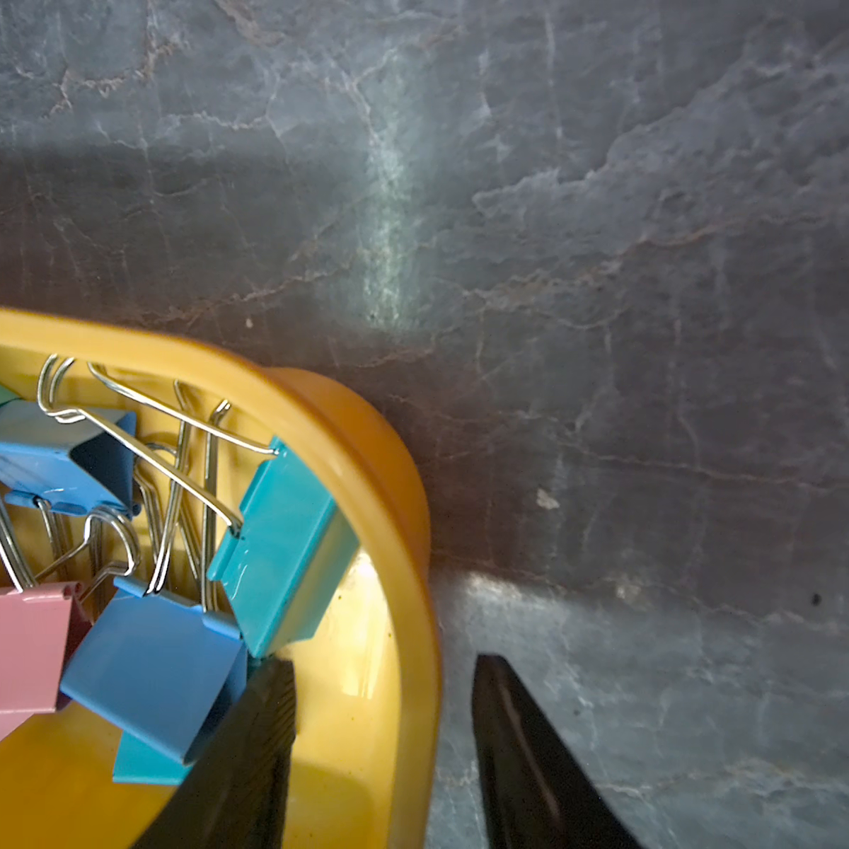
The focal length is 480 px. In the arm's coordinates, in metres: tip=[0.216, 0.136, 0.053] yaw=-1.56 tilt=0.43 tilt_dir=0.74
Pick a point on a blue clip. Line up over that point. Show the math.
Blue clip: at (279, 567)
Where the gripper would land: (425, 582)
Gap right in the picture: about -0.030 m
Gap up in the picture: about 0.013 m
Picture right, in the arm's axes = (cos(yaw), sin(yaw)) = (cos(-1.56), sin(-1.56)) = (0.011, -1.000)
Picture up, in the arm's axes = (-sin(yaw), cos(yaw)) = (1.000, 0.011)
Move = gap right * picture right + gap up * picture up = -0.030 * (0.011, -1.000) + 0.013 * (1.000, 0.011) = (0.013, 0.030) m
Goal = tip + move = (0.216, 0.136) + (0.013, 0.030) = (0.229, 0.166) m
Distance to move = sqrt(0.013^2 + 0.030^2) = 0.033 m
Already lined up (within 0.02 m)? 0.033 >= 0.02, so no
